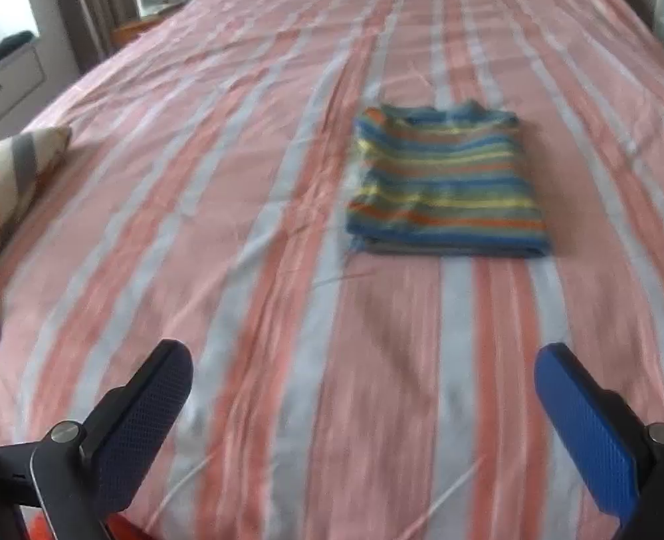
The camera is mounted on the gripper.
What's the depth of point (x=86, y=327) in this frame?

About 338 mm.

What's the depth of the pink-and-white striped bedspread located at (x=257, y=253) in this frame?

About 377 mm.

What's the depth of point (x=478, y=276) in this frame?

About 329 mm.

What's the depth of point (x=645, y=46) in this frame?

About 709 mm.

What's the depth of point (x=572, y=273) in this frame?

About 315 mm.

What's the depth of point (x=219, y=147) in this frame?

About 503 mm.

